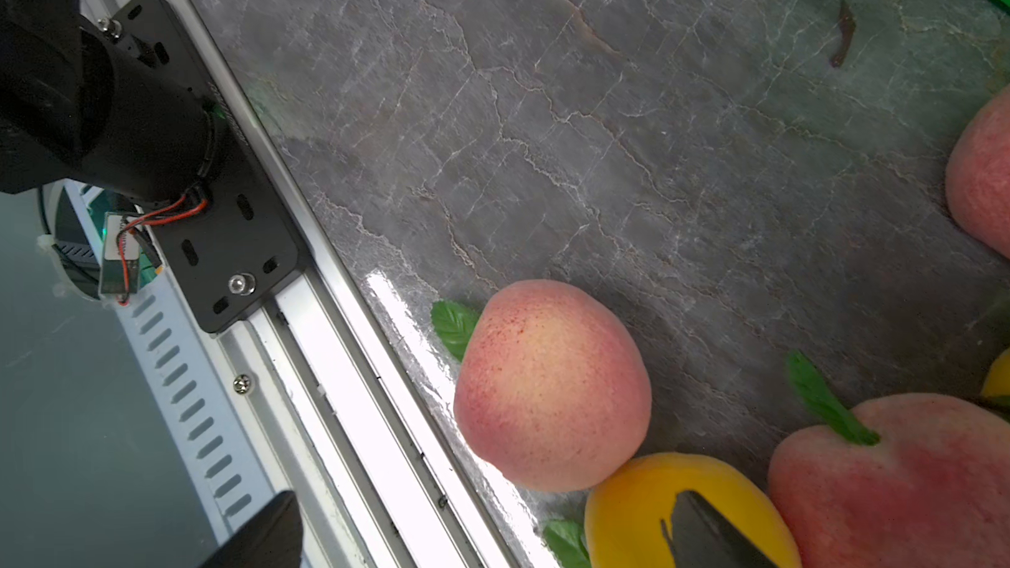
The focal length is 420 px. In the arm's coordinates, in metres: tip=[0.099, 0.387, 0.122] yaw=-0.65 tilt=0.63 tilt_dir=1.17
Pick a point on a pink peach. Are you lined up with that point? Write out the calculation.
Pink peach: at (552, 385)
Spot straight below the gripper: (507, 461)
Gap right in the image: about 0.015 m
Gap up in the image: about 0.025 m
Image right, in the arm's axes = (cos(yaw), sin(yaw)) = (cos(-0.65), sin(-0.65)) = (0.796, -0.605)
Image up, in the arm's axes = (-sin(yaw), cos(yaw)) = (0.605, 0.796)
Move = gap right * image right + gap up * image up = 0.015 * (0.796, -0.605) + 0.025 * (0.605, 0.796) = (0.027, 0.011) m
New position = tip + move = (0.099, 0.387) + (0.027, 0.011) = (0.126, 0.398) m
Distance to move = sqrt(0.027^2 + 0.011^2) = 0.029 m
Lined up (within 0.02 m)? 0.029 >= 0.02, so no
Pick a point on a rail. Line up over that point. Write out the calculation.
Rail: at (354, 431)
Spot straight below the gripper: (507, 461)
Gap right in the image: about -0.089 m
Gap up in the image: about -0.006 m, after correcting for the viewing angle (in raw pixels, the point is above the landing spot)
Image right, in the arm's axes = (cos(yaw), sin(yaw)) = (cos(-0.65), sin(-0.65)) = (0.796, -0.605)
Image up, in the arm's axes = (-sin(yaw), cos(yaw)) = (0.605, 0.796)
Move = gap right * image right + gap up * image up = -0.089 * (0.796, -0.605) + (-0.006) * (0.605, 0.796) = (-0.074, 0.049) m
New position = tip + move = (0.099, 0.387) + (-0.074, 0.049) = (0.025, 0.436) m
Distance to move = sqrt((-0.074)^2 + 0.049^2) = 0.089 m
Lined up already (within 0.02 m)? 0.089 >= 0.02, so no
